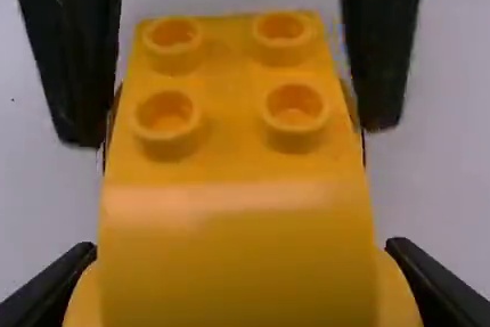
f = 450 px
Q1. Does pointing the jaws straight at the yellow assembly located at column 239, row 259 require an upward or a downward shift in the gripper camera image?
A1. up

